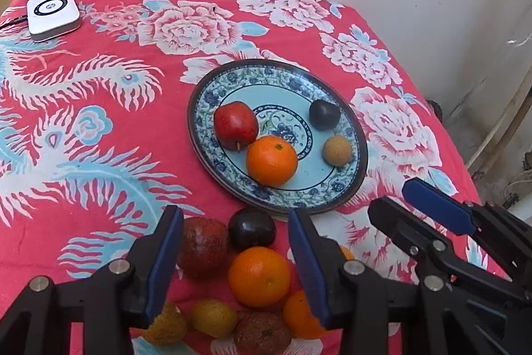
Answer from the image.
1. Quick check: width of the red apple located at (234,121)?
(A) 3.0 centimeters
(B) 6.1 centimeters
(A)
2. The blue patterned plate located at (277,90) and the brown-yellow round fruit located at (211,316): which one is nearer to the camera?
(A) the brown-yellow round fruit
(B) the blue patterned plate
(A)
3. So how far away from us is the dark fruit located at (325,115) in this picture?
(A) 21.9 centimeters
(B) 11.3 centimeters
(A)
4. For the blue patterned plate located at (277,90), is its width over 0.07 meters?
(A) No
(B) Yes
(B)
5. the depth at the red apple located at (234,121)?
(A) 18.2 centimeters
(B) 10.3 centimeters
(A)
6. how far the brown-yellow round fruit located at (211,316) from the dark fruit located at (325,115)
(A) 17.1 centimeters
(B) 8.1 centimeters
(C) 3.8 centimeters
(A)
